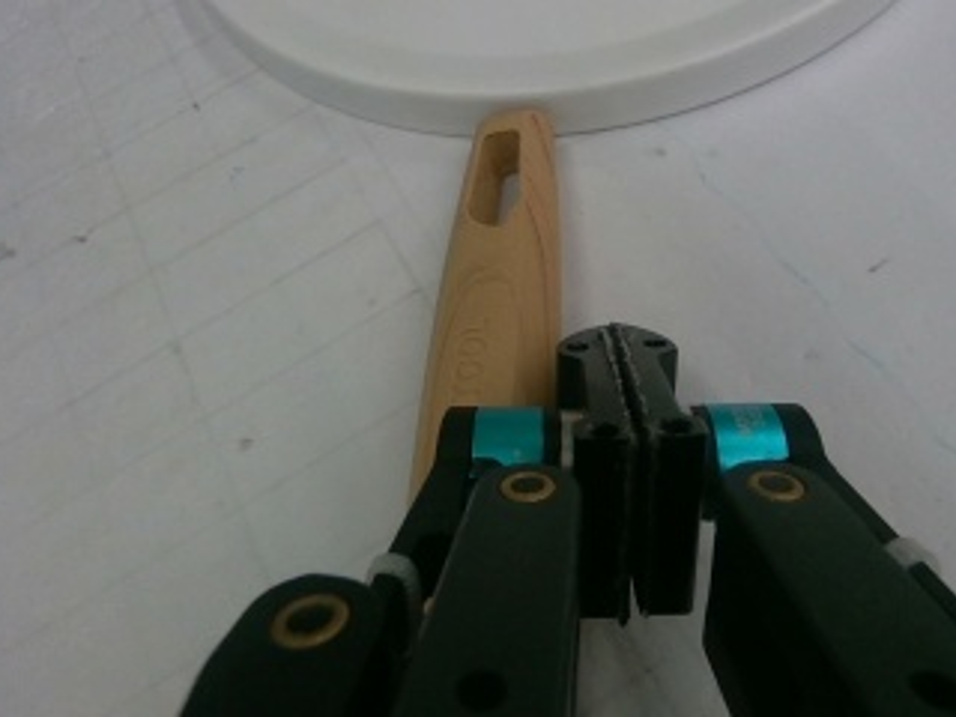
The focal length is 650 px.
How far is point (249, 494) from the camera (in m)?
0.113
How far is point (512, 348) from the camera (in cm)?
9.1
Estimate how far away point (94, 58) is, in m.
0.164
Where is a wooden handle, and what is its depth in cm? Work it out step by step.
Location: (497, 321)
Endpoints: (440, 298), (558, 315)
Span in the image = √((558 − 440)² + (315 − 298)²) = 119 px
Physical span ≈ 1.8 cm
Distance from the camera = focal length × physical span ÷ span in the image = 650 × 1.8 ÷ 119 = 9.8 cm
